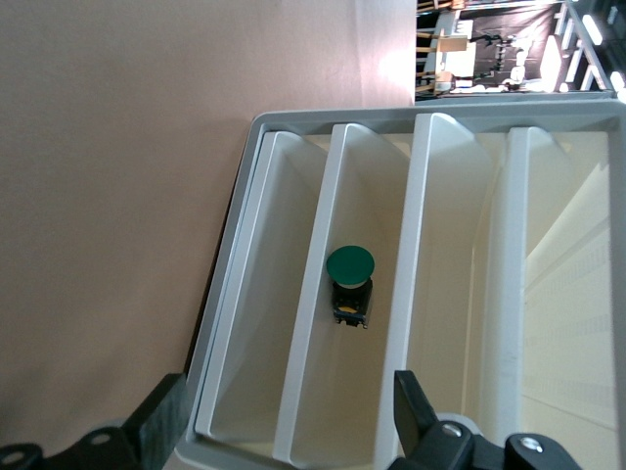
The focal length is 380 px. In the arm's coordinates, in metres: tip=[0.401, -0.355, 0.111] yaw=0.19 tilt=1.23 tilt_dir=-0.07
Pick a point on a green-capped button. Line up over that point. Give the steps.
Green-capped button: at (350, 263)
Spot straight below the gripper: (91, 332)
Offset right in the picture ≈ 0.149 m
Offset up in the picture ≈ -0.006 m (measured parallel to the ground, though from here the point appears above the landing spot)
Picture right, in the arm's axes = (cos(yaw), sin(yaw)) = (cos(0.19), sin(0.19)) = (0.982, 0.189)
Picture up, in the arm's axes = (-sin(yaw), cos(yaw)) = (-0.189, 0.982)
Move = offset right × picture right + offset up × picture up = 0.149 × (0.982, 0.189) + (-0.006) × (-0.189, 0.982) = (0.147, 0.022) m
New position = tip + move = (0.401, -0.355) + (0.147, 0.022) = (0.548, -0.333) m
Length of the move = √(0.147² + 0.022²) = 0.149 m
Already lined up (within 0.02 m)? 0.149 ≥ 0.02, so no
